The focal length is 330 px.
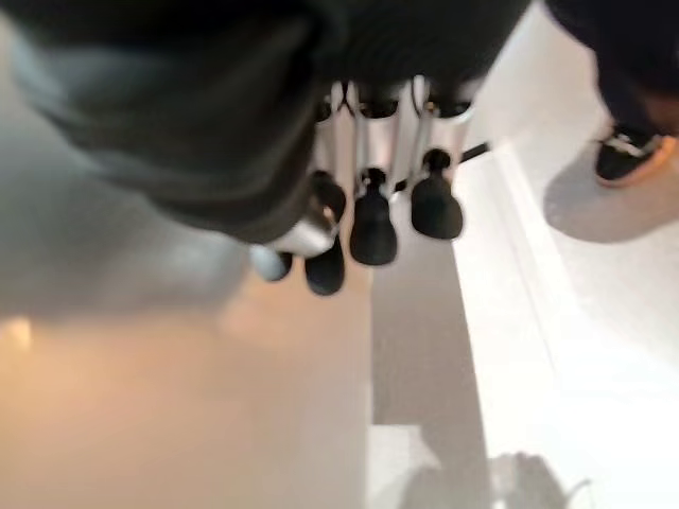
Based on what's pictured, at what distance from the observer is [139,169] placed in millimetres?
61

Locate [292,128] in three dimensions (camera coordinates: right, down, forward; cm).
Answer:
(-0.6, -2.9, 6.8)

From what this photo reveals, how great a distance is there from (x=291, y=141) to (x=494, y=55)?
49mm

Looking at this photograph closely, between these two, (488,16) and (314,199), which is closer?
(488,16)

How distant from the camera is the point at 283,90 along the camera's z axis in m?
0.062

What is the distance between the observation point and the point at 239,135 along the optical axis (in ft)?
0.201

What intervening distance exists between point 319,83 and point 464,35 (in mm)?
30

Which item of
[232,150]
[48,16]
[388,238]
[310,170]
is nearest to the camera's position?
[48,16]

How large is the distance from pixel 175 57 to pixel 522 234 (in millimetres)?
744

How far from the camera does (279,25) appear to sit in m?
0.053

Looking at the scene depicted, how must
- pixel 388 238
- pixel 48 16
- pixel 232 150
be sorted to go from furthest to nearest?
1. pixel 388 238
2. pixel 232 150
3. pixel 48 16

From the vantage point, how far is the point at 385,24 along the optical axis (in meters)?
0.064

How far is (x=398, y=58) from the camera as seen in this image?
2.79 inches

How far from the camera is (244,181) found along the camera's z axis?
6.9 cm

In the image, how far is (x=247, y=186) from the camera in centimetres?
7.0

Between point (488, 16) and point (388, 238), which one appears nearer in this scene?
point (488, 16)

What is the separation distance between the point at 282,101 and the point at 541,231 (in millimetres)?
721

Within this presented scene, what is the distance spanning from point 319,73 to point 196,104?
2.8 centimetres

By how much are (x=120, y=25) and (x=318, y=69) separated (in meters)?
0.036

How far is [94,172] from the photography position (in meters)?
0.063

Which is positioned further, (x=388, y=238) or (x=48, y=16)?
(x=388, y=238)

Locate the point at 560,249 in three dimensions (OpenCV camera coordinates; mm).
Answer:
(433, -38, 613)

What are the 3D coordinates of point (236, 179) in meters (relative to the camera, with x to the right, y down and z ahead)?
(-0.018, -0.018, 0.067)
